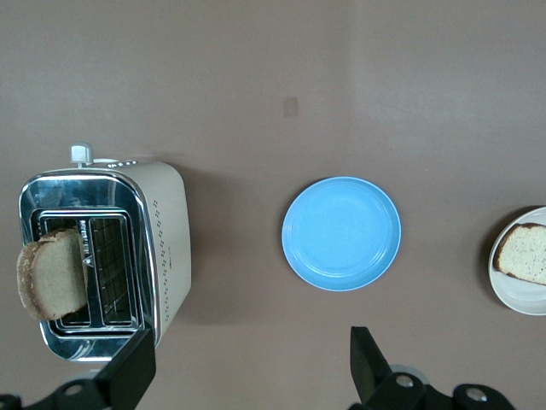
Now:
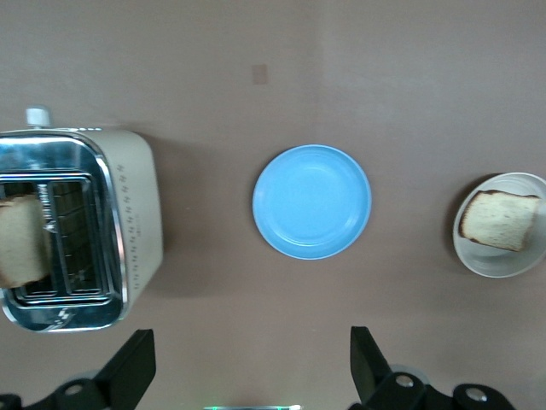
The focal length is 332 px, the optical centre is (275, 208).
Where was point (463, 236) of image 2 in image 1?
[499, 270]
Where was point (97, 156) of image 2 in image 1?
[135, 194]
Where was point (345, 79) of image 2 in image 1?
[376, 111]
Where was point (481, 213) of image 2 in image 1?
[518, 247]
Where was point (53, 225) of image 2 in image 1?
[91, 260]
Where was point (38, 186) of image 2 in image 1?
[80, 222]
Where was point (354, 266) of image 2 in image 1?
[383, 298]
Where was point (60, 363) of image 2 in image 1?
hidden
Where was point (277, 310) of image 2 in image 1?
[303, 341]
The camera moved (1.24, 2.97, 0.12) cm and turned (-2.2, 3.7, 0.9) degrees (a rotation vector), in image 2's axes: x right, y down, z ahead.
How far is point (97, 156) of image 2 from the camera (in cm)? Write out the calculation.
In image 1: (135, 194)
Lens distortion: small
Without the rotation = (135, 194) rotated by (2.2, -3.7, -0.9) degrees = (108, 183)
Parallax in y = 183 - 156 = 27 px
Pixels from centre = 183 - 208 = -25 px
Depth = (focal length * move down - pixels from centre * move ahead) / parallax = (332 * 2.97 - (-25) * 0.12) / 27 = (986.04 - (-3)) / 27 = 989.04 / 27 = 36.6 cm
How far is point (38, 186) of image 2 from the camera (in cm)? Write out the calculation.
In image 1: (80, 222)
Lens distortion: small
Without the rotation = (80, 222) rotated by (2.2, -3.7, -0.9) degrees = (50, 213)
Parallax in y = 213 - 186 = 27 px
Pixels from centre = 213 - 208 = 5 px
Depth = (focal length * move down - pixels from centre * move ahead) / parallax = (332 * 2.97 - 5 * 0.12) / 27 = (986.04 - 0.6) / 27 = 985.44 / 27 = 36.5 cm
